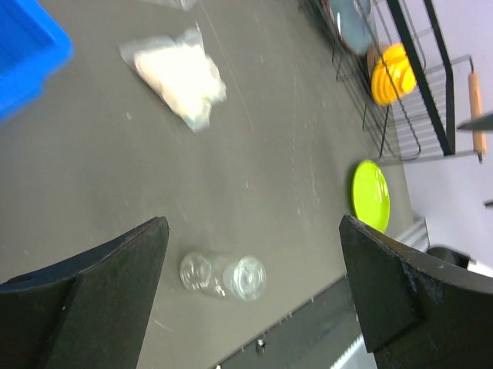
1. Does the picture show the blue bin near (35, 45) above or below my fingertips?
above
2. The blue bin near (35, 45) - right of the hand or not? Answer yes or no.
no
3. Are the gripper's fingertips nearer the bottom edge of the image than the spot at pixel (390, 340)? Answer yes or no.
no
